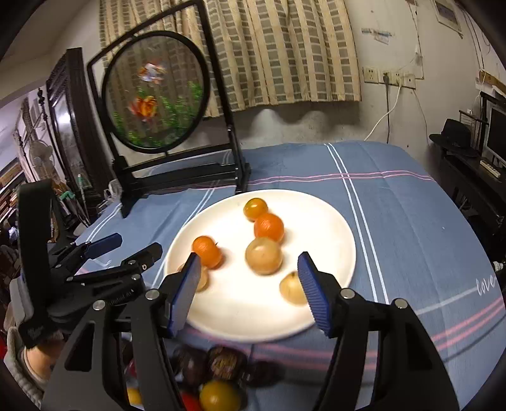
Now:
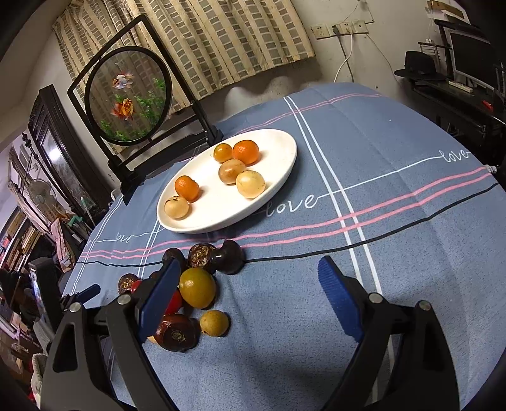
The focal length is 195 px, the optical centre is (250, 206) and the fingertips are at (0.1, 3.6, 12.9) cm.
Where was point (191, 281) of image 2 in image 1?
[215, 398]
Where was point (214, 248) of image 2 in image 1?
[242, 358]
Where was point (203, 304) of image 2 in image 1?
out of view
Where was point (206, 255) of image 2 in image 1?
[233, 367]
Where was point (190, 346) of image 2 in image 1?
out of view
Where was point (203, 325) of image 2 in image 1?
out of view
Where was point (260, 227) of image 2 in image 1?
[298, 341]
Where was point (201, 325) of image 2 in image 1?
out of view
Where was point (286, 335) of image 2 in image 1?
out of view
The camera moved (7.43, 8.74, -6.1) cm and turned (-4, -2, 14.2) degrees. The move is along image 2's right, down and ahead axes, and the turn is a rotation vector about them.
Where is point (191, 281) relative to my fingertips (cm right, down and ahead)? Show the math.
Same point in image 1: (215, 398)
Lens distortion: too large to triangulate
Depth ≈ 17.0 cm
Right of the camera ≈ -5.6 cm
Down from the camera ≈ 7.2 cm
Offset = (right, down, depth) - fingertips = (-5.6, 7.2, 17.0) - (0.1, 3.6, 12.9) = (-5.7, 3.6, 4.1) cm
If I closed now, would that point be between the fingertips? no
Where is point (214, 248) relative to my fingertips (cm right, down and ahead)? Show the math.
Same point in image 1: (242, 358)
Lens distortion: too large to triangulate
Depth ≈ 21.7 cm
Right of the camera ≈ -4.1 cm
Down from the camera ≈ 4.8 cm
Offset = (right, down, depth) - fingertips = (-4.1, 4.8, 21.7) - (0.1, 3.6, 12.9) = (-4.2, 1.2, 8.8) cm
If I closed now, would that point be between the fingertips? no
